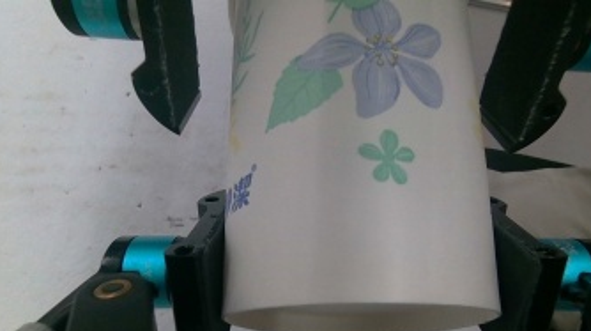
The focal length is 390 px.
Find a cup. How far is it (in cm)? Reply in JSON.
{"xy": [353, 204], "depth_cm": 5.4}
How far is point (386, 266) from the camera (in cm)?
5.2
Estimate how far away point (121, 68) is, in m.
0.225
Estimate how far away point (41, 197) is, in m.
0.196
